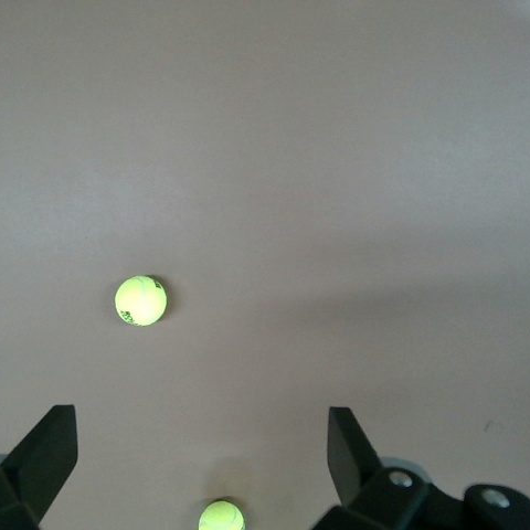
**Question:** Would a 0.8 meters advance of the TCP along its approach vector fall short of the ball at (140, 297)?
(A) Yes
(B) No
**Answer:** B

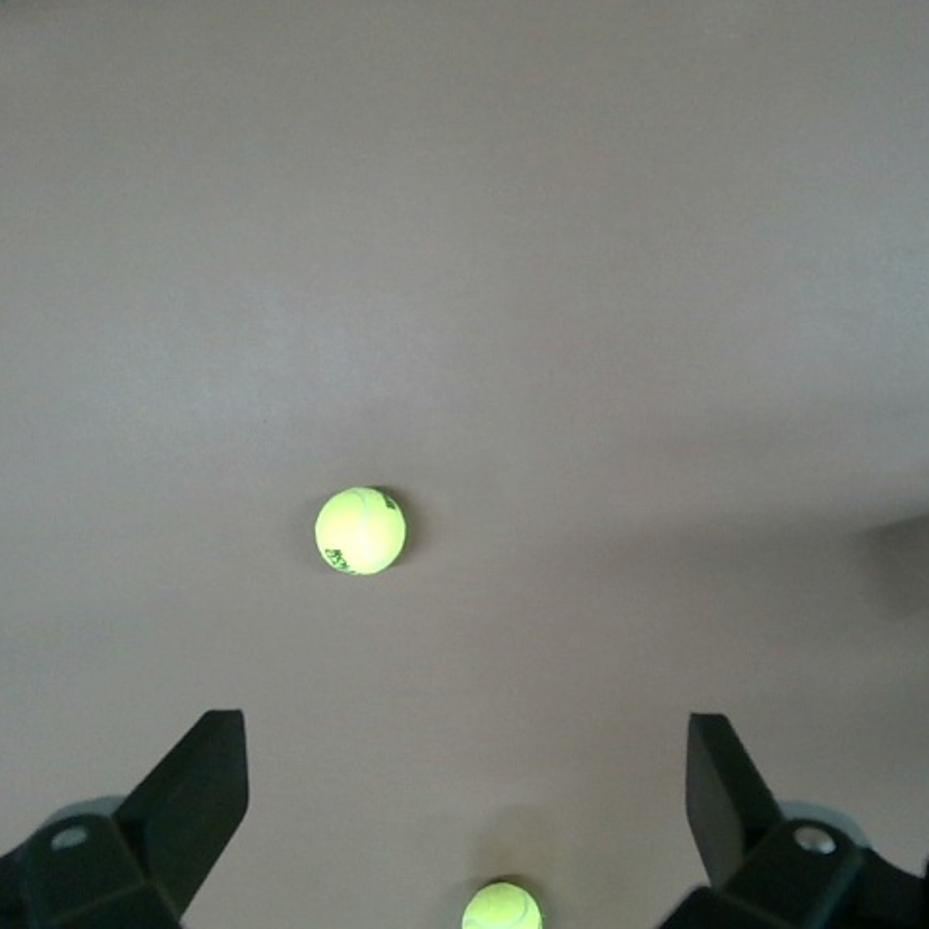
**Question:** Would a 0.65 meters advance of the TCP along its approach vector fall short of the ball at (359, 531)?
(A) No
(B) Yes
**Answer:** A

